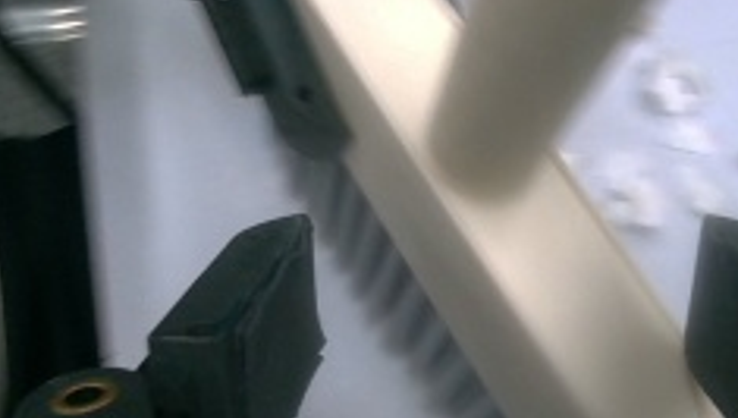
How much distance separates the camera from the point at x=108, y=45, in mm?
340

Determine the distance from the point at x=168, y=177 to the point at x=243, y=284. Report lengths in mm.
225

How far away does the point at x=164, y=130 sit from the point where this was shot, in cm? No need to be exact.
31

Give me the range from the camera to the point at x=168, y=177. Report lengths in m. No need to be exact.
0.29

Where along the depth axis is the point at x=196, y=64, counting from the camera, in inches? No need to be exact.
13

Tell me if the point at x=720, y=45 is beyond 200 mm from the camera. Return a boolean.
True

